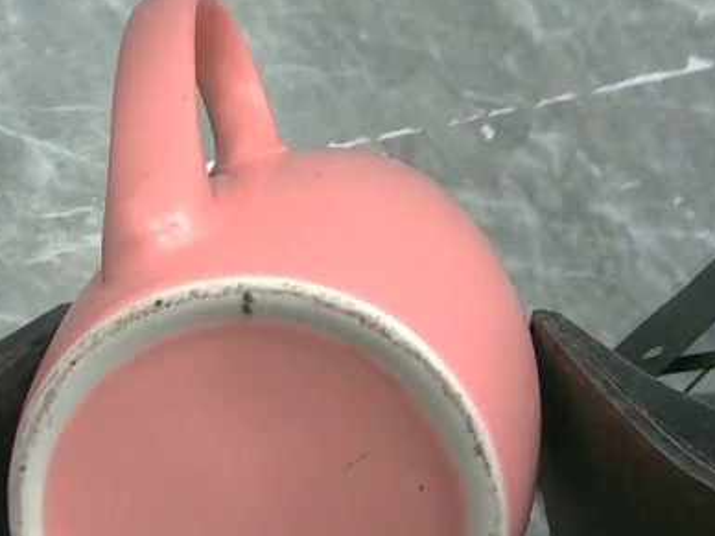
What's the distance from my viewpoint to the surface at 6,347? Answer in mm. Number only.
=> 117
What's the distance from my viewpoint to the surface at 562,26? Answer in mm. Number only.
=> 427
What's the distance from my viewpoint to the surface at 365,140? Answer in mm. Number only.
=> 361
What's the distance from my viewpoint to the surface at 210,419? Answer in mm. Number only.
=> 88
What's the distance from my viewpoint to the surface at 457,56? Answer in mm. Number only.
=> 393
